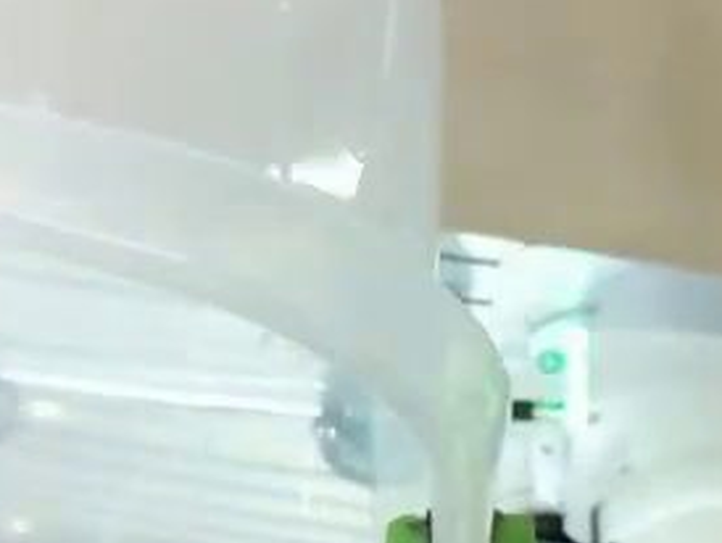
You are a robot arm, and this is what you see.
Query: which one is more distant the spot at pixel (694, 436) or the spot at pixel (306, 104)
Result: spot at pixel (694, 436)
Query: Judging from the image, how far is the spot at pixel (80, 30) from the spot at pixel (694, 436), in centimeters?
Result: 32.4
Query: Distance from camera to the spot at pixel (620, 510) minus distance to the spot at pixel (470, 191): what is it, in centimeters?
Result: 6.3
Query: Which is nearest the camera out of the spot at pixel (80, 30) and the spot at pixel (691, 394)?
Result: spot at pixel (80, 30)
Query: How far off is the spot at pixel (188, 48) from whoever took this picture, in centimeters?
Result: 30.7
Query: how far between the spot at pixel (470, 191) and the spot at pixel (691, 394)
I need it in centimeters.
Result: 17.6
